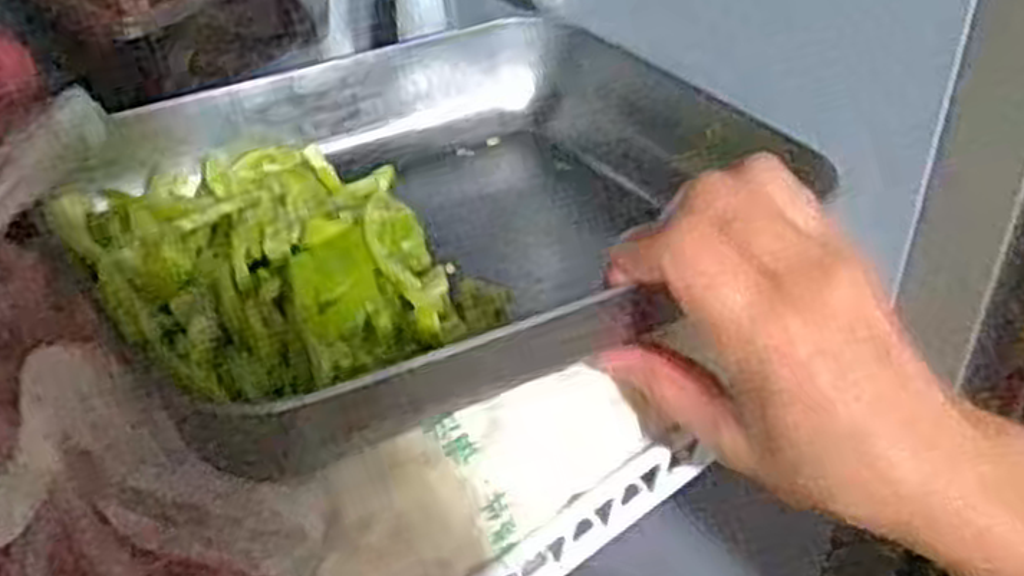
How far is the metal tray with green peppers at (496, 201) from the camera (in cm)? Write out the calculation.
Edges: (167, 408), (819, 150)
Actual size: about 26.3 cm
Size in the image = sqrt((819 - 167)^2 + (408 - 150)^2) = 701 px
Focal length: about 1110 px
Depth = focal length * actual size / size in the image = 1110 * 26.3 / 701 = 41.6 cm
